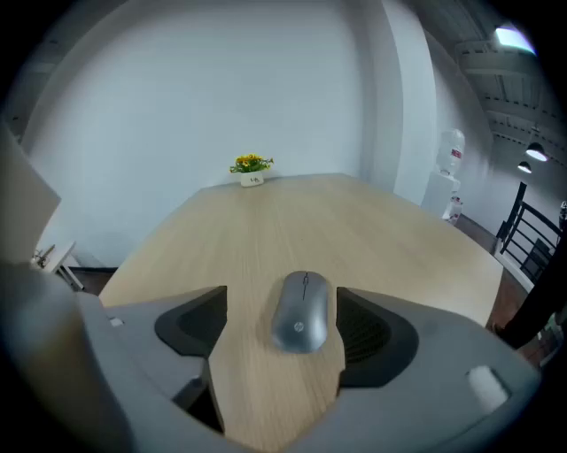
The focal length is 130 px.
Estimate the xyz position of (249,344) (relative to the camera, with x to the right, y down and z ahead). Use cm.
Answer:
(-4.0, 13.6, 12.0)

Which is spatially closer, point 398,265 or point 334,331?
point 334,331

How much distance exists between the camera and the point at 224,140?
0.673 metres

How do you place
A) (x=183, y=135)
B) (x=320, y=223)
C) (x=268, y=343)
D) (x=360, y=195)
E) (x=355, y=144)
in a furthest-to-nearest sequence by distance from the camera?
(x=355, y=144) > (x=183, y=135) > (x=360, y=195) > (x=320, y=223) > (x=268, y=343)

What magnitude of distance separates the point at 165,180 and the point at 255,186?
0.651 meters

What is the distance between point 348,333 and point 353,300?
25 mm

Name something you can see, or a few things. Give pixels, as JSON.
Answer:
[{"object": "grey computer mouse", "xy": [301, 312]}]

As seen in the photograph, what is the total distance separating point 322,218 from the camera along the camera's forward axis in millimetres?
354

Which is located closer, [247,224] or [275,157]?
[247,224]

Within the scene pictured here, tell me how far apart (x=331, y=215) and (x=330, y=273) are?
20.3cm

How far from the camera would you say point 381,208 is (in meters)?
0.381

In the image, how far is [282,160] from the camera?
0.801 m

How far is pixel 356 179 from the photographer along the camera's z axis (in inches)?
28.30

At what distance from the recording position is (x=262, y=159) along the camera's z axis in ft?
2.160

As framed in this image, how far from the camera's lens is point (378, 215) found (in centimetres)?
34.6

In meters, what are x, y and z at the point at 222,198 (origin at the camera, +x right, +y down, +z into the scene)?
(-0.273, -0.120, 0.559)

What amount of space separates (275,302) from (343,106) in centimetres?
109.8

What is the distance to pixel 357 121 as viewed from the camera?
2.387 feet
